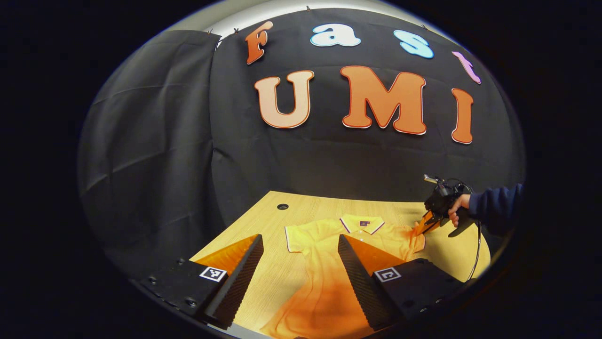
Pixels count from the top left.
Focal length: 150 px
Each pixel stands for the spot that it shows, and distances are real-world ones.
Length of the straight line joining the spot at pixel (190, 245) and the spot at pixel (411, 102)?
Answer:
A straight line from the spot at pixel (190, 245) to the spot at pixel (411, 102) would be 53.1 inches long.
Distance from the spot at pixel (255, 85) to the spot at pixel (205, 240)?
Answer:
The Euclidean distance from the spot at pixel (205, 240) to the spot at pixel (255, 85) measures 41.4 inches.
Say the depth of the spot at pixel (324, 151).
Answer:
In this image, the depth of the spot at pixel (324, 151) is roughly 26.4 inches.
Which would the camera see as farther away: the spot at pixel (411, 102) or the spot at pixel (255, 85)?
Answer:
Between the spot at pixel (411, 102) and the spot at pixel (255, 85), the greater distance from the camera belongs to the spot at pixel (255, 85).
Along the viewing direction, how far away is the spot at pixel (320, 279)?
Answer:
Seen from the camera, the spot at pixel (320, 279) lies at a depth of 11.9 inches.
What depth would a depth sensor at the camera report for the spot at pixel (205, 240)?
Answer:
The depth at the spot at pixel (205, 240) is 27.9 inches.
What's the camera's distance to the spot at pixel (210, 135)?
Answer:
The camera is separated from the spot at pixel (210, 135) by 29.2 inches.
Please tell me the depth of the spot at pixel (190, 245) as seen from the camera.
Answer:
Seen from the camera, the spot at pixel (190, 245) lies at a depth of 23.5 inches.
